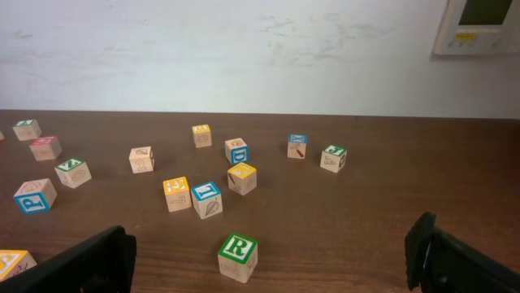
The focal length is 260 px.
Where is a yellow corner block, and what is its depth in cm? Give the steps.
Pixel: (175, 185)
Endpoints: (164, 188), (187, 182)
Span in the image = sqrt((187 - 164)**2 + (188 - 182)**2) = 24 px
Real span ~ 2.9 cm
Distance = focal length * real span / span in the image = 260 * 2.9 / 24 = 31.4 cm
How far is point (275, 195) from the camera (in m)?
0.373
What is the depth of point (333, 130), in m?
0.552
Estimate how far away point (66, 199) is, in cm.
36.7
